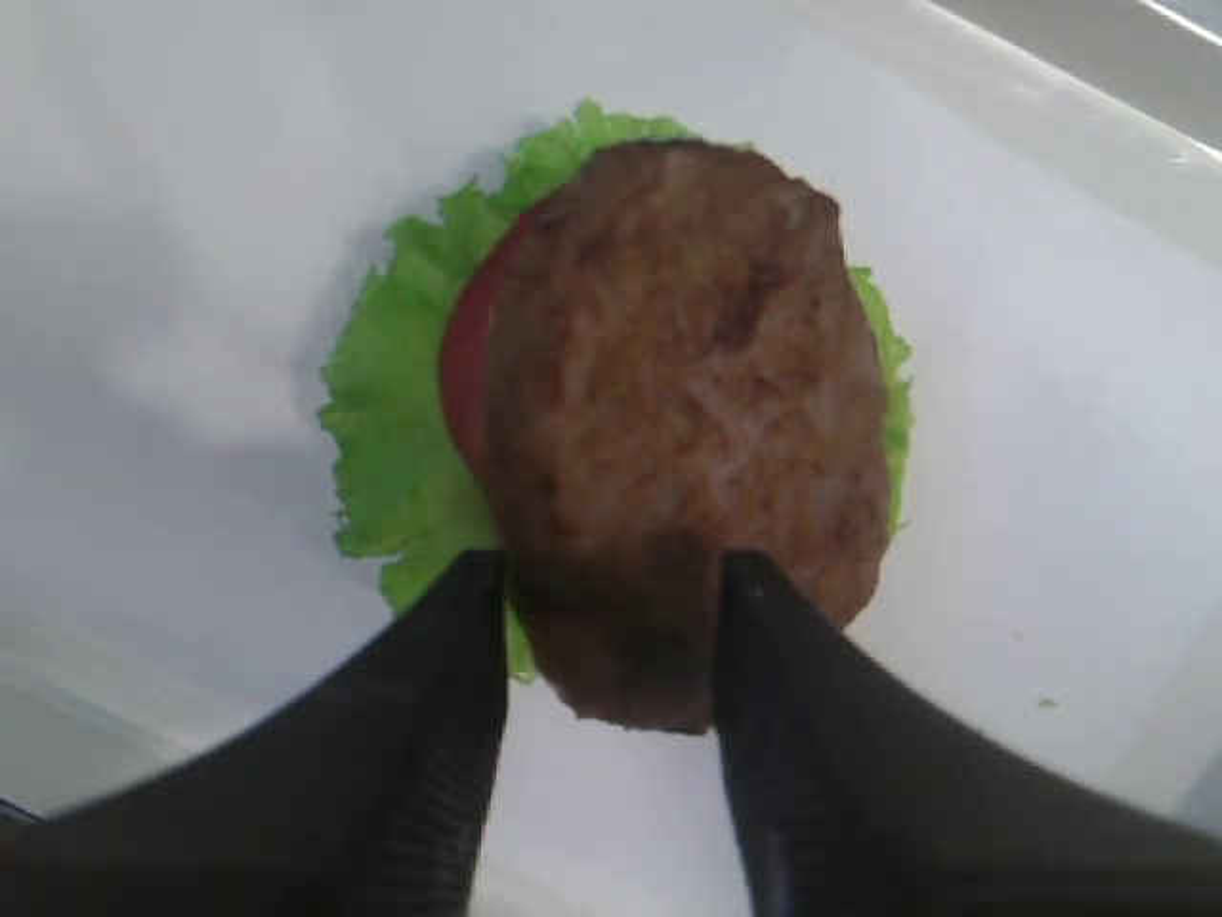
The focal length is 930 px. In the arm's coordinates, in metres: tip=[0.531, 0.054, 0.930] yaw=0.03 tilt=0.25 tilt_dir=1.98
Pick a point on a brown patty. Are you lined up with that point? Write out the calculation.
Brown patty: pixel (690, 396)
Spot straight below the gripper: (613, 619)
Offset right in the image ≈ 0.010 m
Offset up in the image ≈ 0.030 m
Image right, in the arm's axes = (cos(yaw), sin(yaw)) = (cos(0.03), sin(0.03)) = (1.000, 0.030)
Image up, in the arm's axes = (-sin(yaw), cos(yaw)) = (-0.030, 1.000)
Move = offset right × image right + offset up × image up = 0.010 × (1.000, 0.030) + 0.030 × (-0.030, 1.000) = (0.009, 0.030) m
Goal = tip + move = (0.531, 0.054) + (0.009, 0.030) = (0.540, 0.084) m
Length of the move = √(0.009² + 0.030²) = 0.031 m
Lined up (within 0.02 m)? 0.031 ≥ 0.02, so no
